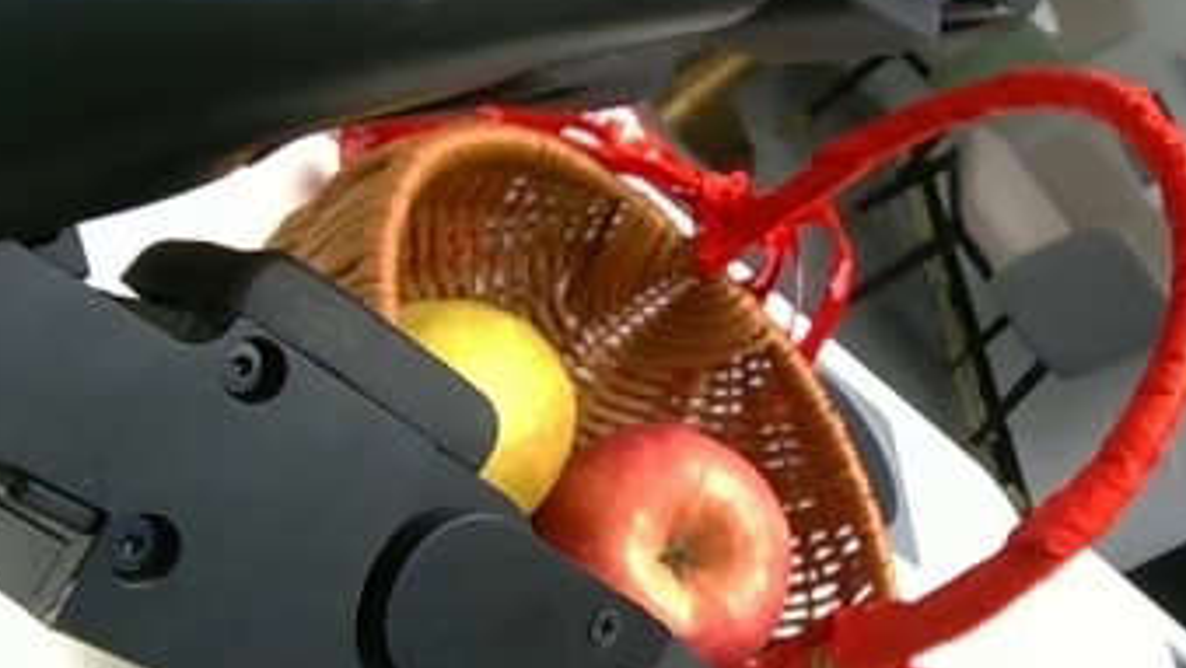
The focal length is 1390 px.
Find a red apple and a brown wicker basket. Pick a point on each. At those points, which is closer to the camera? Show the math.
Red apple: at (669, 529), depth ≈ 33.3 cm
Brown wicker basket: at (862, 519), depth ≈ 39.2 cm
Depths: 33.3 < 39.2
Closer to the camera: red apple
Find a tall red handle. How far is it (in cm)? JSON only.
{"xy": [1170, 379], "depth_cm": 22.1}
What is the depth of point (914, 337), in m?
3.321
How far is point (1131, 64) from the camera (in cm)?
370.9
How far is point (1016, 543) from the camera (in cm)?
21.9
